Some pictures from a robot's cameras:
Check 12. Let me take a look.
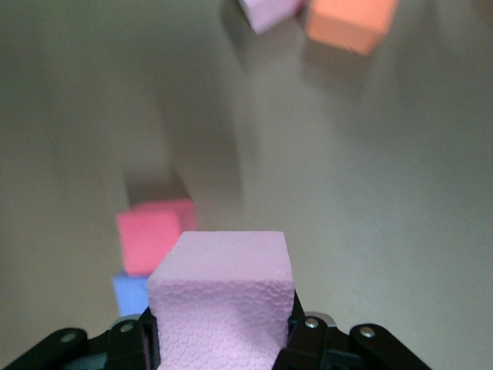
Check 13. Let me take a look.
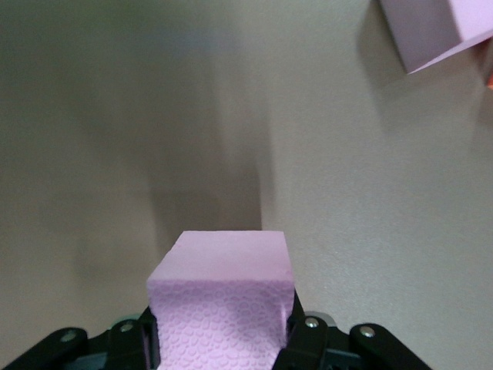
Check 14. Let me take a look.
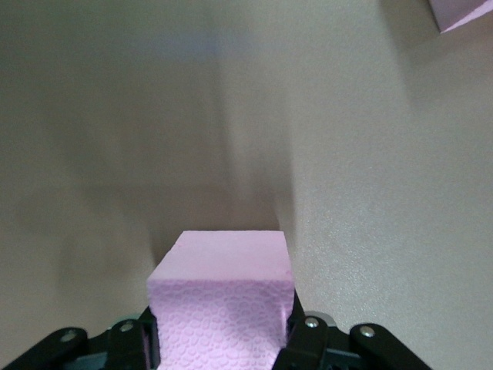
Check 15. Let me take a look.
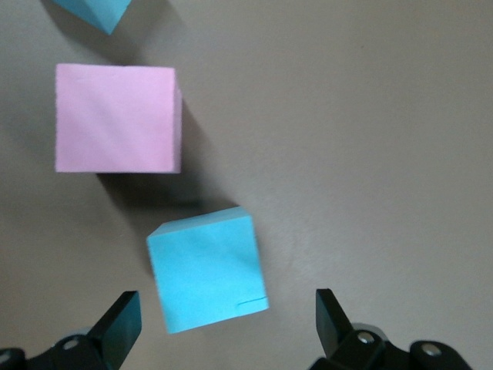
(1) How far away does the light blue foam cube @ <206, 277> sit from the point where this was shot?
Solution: 6.9 inches
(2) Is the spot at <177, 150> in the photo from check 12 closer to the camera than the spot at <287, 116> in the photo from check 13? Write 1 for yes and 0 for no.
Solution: 0
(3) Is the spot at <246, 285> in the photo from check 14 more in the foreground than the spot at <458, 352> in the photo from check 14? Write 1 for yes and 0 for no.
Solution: 1
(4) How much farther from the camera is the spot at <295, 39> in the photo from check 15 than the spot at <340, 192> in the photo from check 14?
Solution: 2.3 inches
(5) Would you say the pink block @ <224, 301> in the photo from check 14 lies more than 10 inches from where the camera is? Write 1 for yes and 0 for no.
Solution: 0
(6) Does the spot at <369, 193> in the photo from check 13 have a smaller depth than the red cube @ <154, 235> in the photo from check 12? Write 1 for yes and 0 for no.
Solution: 1
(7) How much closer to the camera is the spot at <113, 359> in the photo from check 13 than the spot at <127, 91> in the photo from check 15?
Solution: 3.0 inches
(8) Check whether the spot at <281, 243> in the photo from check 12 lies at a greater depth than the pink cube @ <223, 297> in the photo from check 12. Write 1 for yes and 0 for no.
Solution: 1
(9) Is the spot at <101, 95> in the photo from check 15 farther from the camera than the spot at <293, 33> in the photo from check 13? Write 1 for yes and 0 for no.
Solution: 0
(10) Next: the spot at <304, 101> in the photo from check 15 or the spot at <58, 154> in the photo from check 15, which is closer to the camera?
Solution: the spot at <58, 154> in the photo from check 15
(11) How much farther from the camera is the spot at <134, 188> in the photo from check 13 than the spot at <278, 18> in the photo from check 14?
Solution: 2.1 inches
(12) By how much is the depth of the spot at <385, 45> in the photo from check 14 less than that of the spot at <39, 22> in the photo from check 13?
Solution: 1.8 inches
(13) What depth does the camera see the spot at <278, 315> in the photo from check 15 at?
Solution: 9.5 inches
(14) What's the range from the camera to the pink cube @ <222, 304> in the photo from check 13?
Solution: 4.6 inches
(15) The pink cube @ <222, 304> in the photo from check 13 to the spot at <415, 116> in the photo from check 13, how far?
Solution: 7.1 inches
